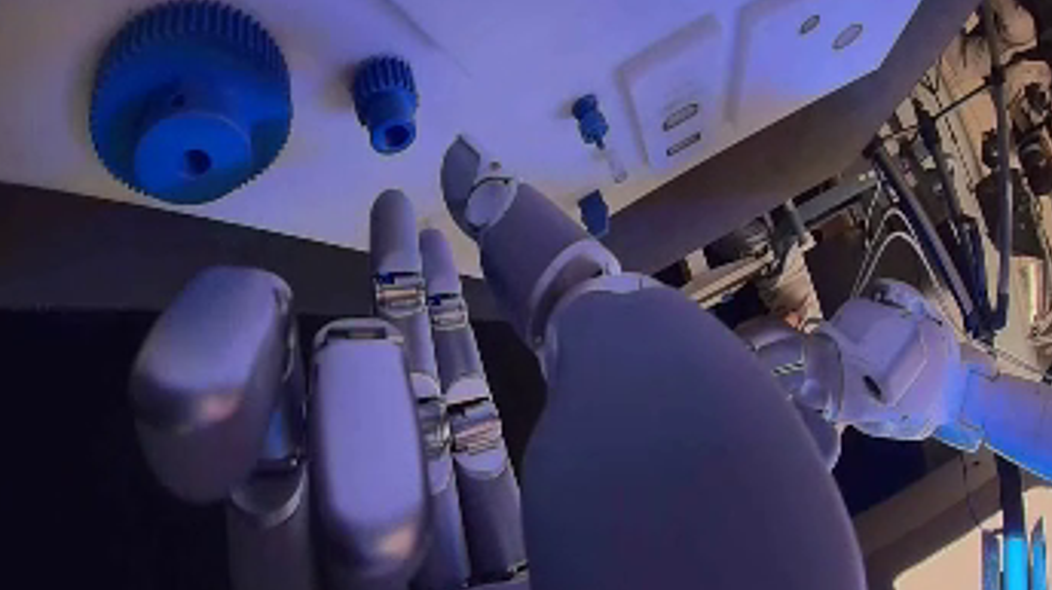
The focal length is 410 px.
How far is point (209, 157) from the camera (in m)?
0.10
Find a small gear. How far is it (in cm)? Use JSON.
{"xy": [389, 93], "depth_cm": 12.1}
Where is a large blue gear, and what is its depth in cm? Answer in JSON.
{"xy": [191, 99], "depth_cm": 7.9}
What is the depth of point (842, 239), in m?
1.25
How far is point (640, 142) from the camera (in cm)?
25.1
